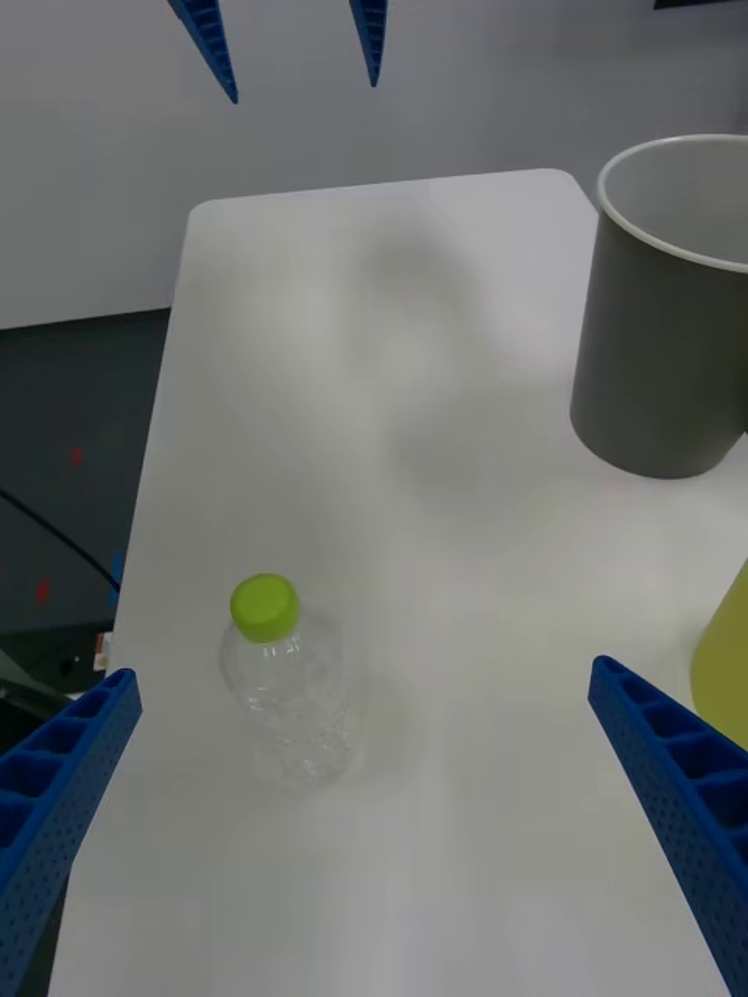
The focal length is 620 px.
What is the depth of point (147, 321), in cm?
198.4
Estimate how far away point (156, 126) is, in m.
1.577
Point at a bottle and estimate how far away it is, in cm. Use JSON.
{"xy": [289, 694], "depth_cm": 30.0}
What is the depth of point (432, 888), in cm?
37.6
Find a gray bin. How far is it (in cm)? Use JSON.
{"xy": [670, 312], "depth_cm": 43.0}
